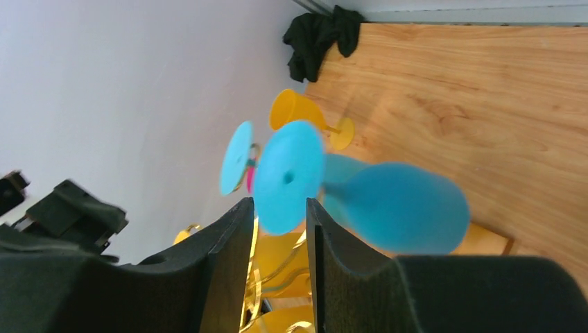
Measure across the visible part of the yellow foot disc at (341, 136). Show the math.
Real span ≈ 6.9 cm
Endpoints: (334, 147), (352, 121)
Span in pixels = √((352 − 334)² + (147 − 121)²) = 32 px
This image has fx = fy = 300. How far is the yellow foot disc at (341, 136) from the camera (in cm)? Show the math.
Distance = focal length × real span ÷ span in pixels = 300 × 6.9 ÷ 32 = 64.7 cm
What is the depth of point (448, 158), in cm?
45.4
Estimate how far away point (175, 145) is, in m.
0.780
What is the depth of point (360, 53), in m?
0.672
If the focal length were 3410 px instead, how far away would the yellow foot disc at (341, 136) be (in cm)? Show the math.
Distance = focal length × real span ÷ span in pixels = 3410 × 6.9 ÷ 32 = 735.3 cm
